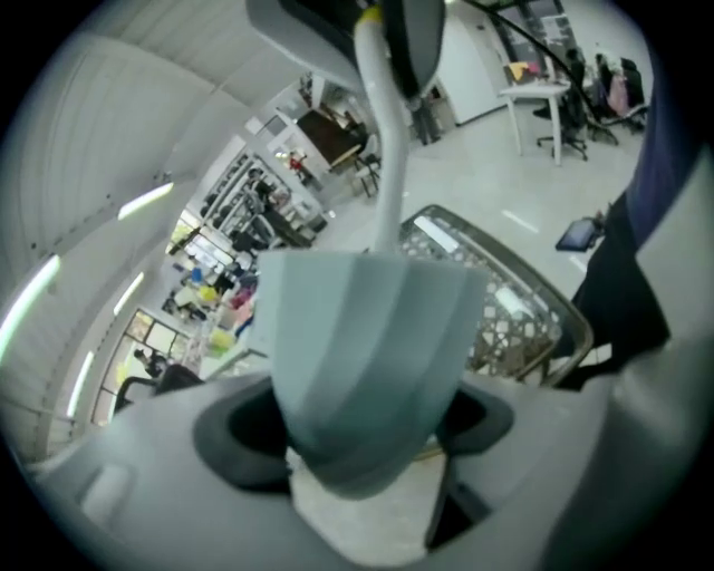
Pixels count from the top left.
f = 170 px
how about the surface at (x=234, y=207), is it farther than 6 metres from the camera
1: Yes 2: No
2
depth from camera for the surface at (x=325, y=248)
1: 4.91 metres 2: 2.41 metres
2
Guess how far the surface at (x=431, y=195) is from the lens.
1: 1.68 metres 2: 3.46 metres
1
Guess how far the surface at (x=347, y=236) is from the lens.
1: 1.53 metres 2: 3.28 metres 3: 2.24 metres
3
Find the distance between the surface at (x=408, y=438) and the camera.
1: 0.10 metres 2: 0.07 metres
2
